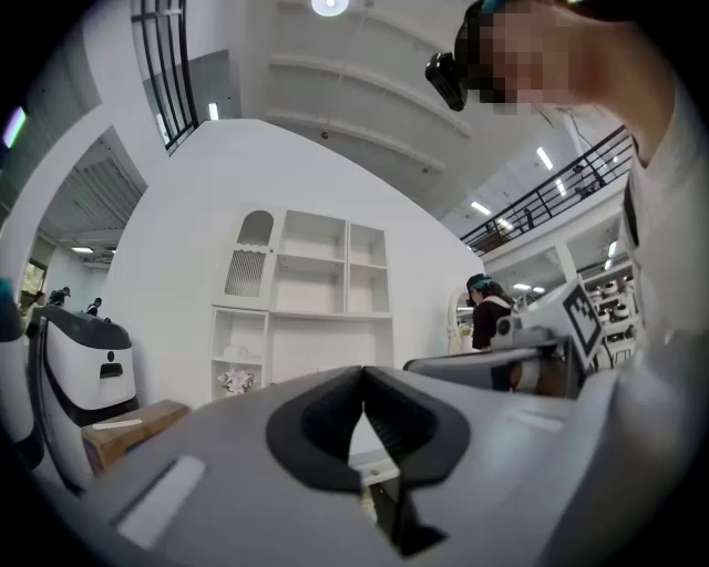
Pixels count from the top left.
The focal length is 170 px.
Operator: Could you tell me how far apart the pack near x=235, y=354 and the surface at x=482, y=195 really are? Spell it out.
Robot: seven hundred nine centimetres
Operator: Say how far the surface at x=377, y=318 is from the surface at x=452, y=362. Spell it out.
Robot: ninety-two centimetres
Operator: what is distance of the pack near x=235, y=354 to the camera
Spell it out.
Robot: sixty-seven centimetres
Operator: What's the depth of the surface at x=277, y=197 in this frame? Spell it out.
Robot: one hundred twenty-three centimetres
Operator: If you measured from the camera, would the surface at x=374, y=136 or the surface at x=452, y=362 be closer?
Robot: the surface at x=452, y=362
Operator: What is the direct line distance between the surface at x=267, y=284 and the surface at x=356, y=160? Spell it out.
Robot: four hundred ninety centimetres
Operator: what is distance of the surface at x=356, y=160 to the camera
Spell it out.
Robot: four hundred sixteen centimetres
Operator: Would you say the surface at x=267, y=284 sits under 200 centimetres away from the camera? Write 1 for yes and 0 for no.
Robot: 1
